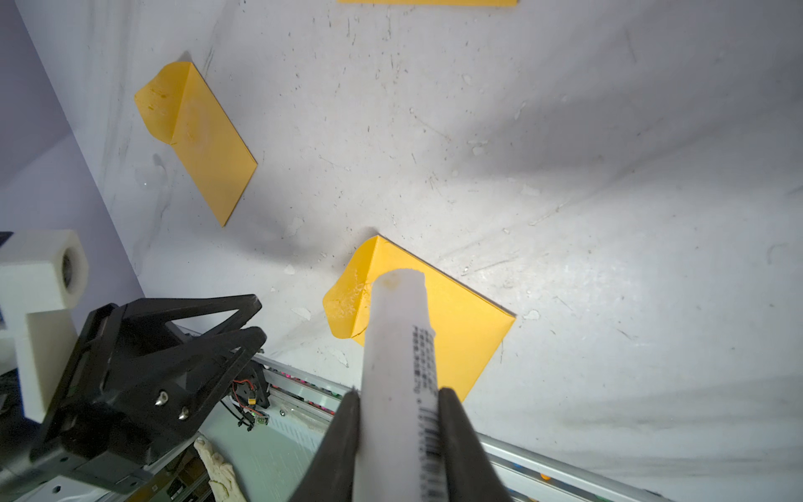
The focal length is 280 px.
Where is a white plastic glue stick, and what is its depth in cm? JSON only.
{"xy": [400, 461], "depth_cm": 6.6}
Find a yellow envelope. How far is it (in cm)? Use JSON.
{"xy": [182, 113], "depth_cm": 29.7}
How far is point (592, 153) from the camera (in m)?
0.14
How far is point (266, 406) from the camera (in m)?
0.42
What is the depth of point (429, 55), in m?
0.16
